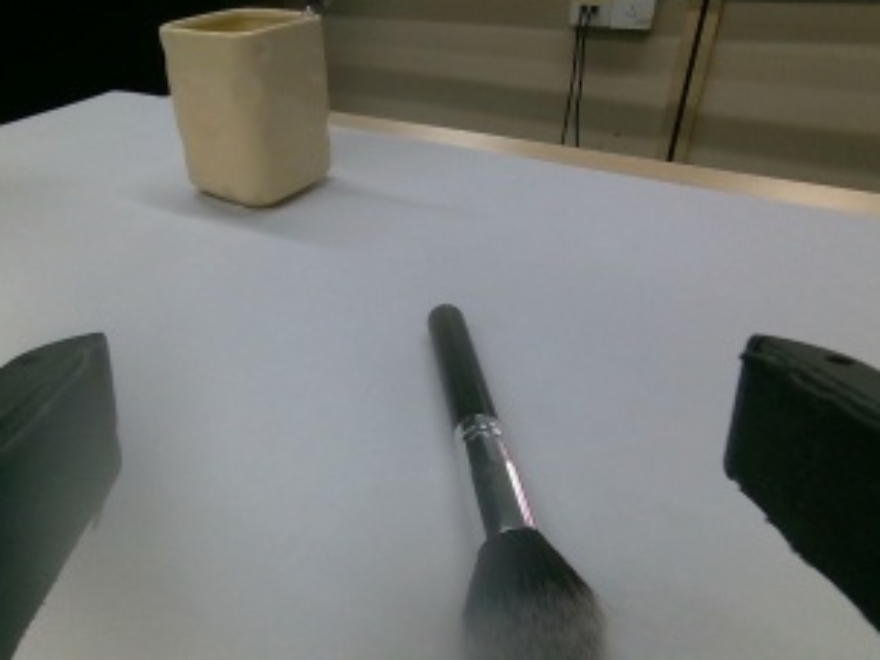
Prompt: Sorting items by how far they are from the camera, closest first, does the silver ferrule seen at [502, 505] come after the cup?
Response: no

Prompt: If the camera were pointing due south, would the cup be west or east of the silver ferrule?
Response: east

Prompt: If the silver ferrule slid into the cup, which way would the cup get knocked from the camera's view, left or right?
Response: left

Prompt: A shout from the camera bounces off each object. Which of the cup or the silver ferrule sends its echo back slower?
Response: the cup

